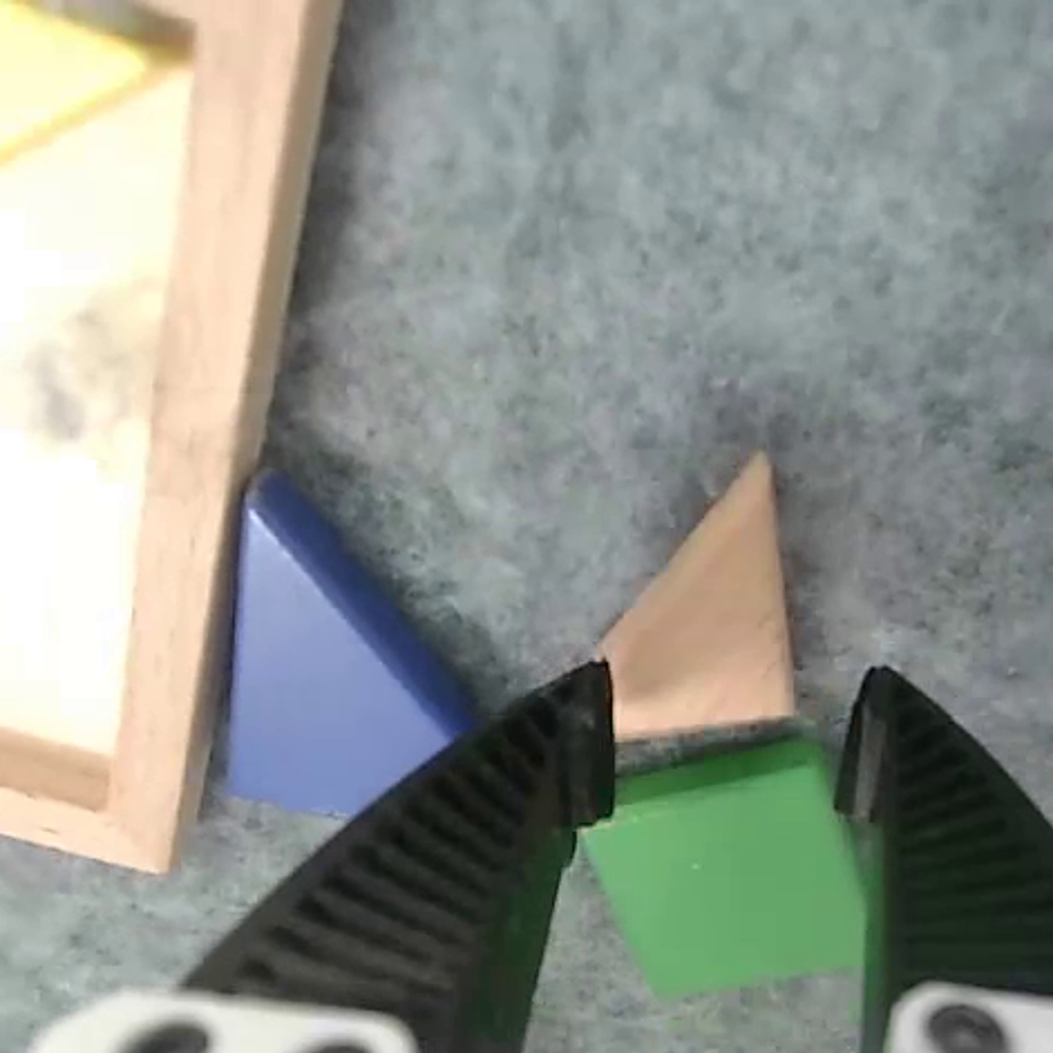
Input: What's the green square at (725, 881)'s width? Roughly is fine.
Output: 3 cm or so.
Input: depth of the green square at (725, 881)
Roughly is fine.
Output: 14 cm.
